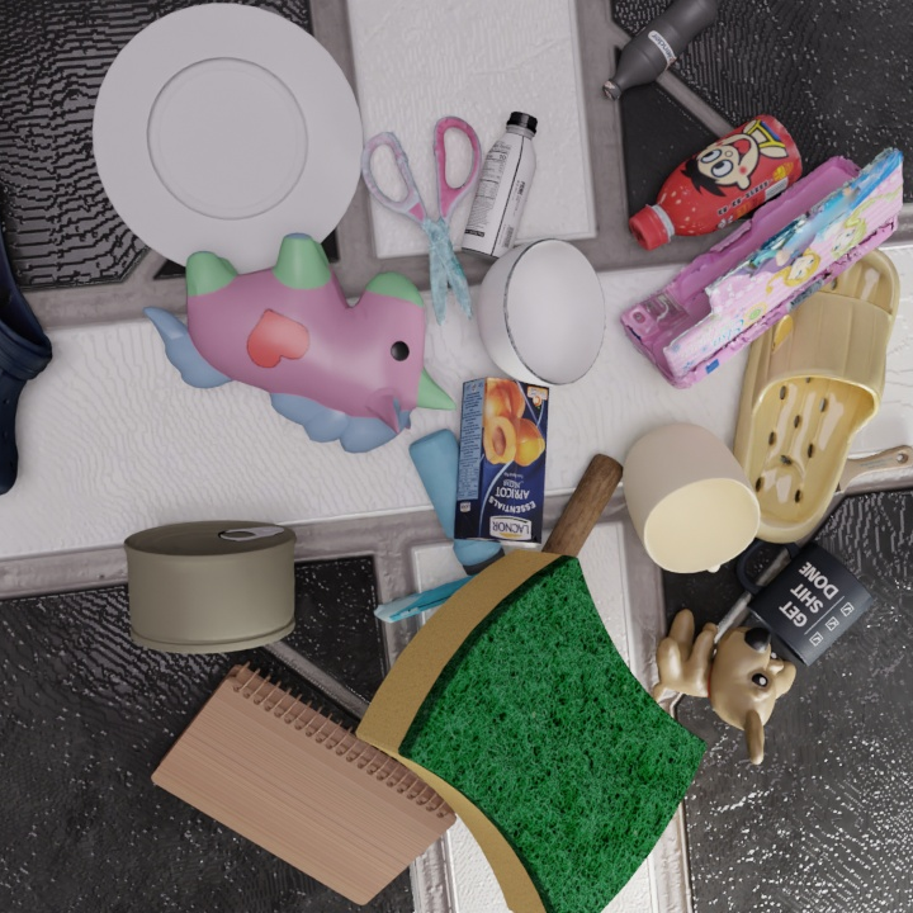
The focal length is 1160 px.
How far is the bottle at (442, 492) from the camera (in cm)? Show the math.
Edges: (427, 434), (485, 567)
Actual size ≈ 11.9 cm
Size in the image = √((485 − 427)² + (567 − 434)²) = 145 px
Distance = focal length × actual size ÷ size in the image = 1160 × 11.9 ÷ 145 = 95.2 cm
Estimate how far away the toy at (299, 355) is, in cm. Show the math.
Edges: (186, 285), (454, 403)
Actual size ≈ 22.5 cm
Size in the image = √((454 − 186)² + (403 − 285)²) = 293 px
Distance = focal length × actual size ÷ size in the image = 1160 × 22.5 ÷ 293 = 89.1 cm
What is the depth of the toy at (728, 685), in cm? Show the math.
Edges: (659, 641), (787, 692)
Actual size ≈ 11.5 cm
Size in the image = √((787 − 659)² + (692 − 641)²) = 138 px
Distance = focal length × actual size ÷ size in the image = 1160 × 11.5 ÷ 138 = 96.7 cm
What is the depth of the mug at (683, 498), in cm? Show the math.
Edges: (689, 423), (689, 573)
Actual size ≈ 12.2 cm
Size in the image = 573 − 423 = 150 px
Distance = focal length × actual size ÷ size in the image = 1160 × 12.2 ÷ 150 = 94.3 cm
